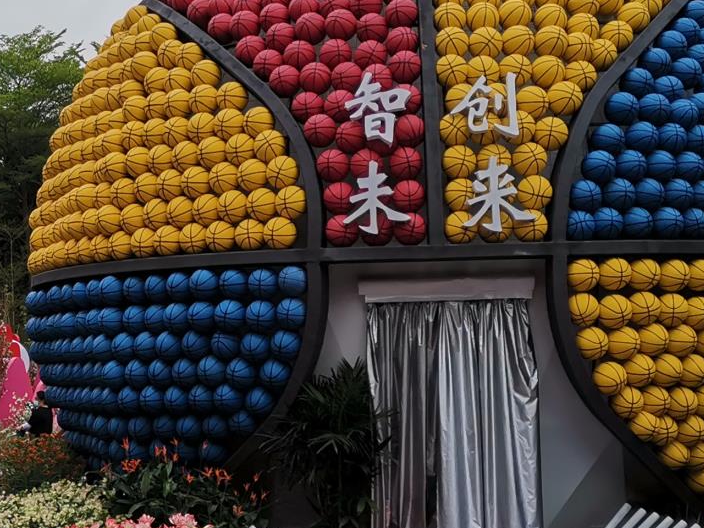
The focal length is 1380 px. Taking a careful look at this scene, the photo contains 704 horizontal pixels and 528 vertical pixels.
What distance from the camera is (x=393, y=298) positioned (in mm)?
11298

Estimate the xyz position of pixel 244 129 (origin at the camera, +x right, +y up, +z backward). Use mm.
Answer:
(-871, 1082, -11192)

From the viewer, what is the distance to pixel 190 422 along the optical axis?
11252 millimetres

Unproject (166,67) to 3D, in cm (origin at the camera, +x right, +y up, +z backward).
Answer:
(-158, 168, -1181)

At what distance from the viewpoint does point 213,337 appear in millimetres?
11012

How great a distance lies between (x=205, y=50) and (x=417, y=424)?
358 cm

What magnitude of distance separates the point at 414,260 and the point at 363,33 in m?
1.89

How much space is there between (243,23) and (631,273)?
3674 millimetres

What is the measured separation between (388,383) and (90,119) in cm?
360

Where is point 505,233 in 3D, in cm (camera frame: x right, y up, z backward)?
(114, 22, -1096)

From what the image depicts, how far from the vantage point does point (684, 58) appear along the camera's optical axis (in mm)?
11750

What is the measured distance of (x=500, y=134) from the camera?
36.0ft

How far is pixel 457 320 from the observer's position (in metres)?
11.2

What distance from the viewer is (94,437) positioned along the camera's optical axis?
12.3 m

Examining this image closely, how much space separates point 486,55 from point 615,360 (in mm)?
2543

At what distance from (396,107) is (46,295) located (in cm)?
375

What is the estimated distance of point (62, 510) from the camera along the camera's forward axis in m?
11.5

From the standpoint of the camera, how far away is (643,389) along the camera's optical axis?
36.3 ft
